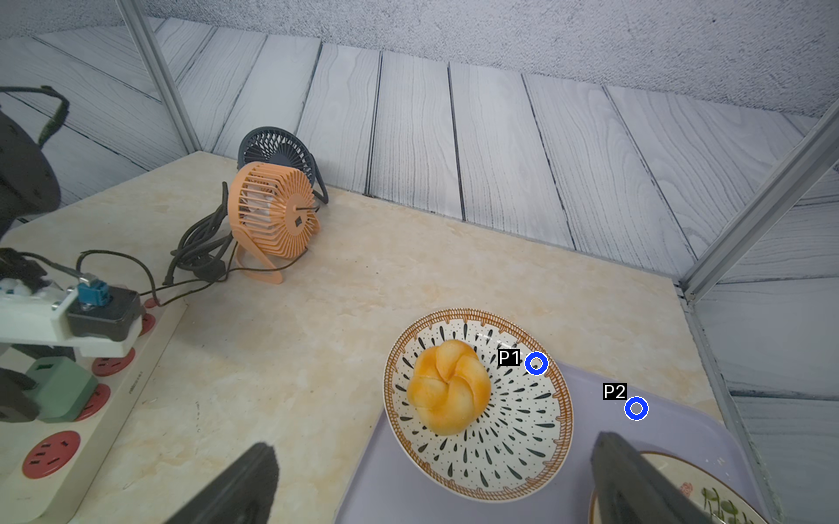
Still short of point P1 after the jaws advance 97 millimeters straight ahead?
yes
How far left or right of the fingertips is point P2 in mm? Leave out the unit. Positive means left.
-252
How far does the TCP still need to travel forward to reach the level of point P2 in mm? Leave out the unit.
185
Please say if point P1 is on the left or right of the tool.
right
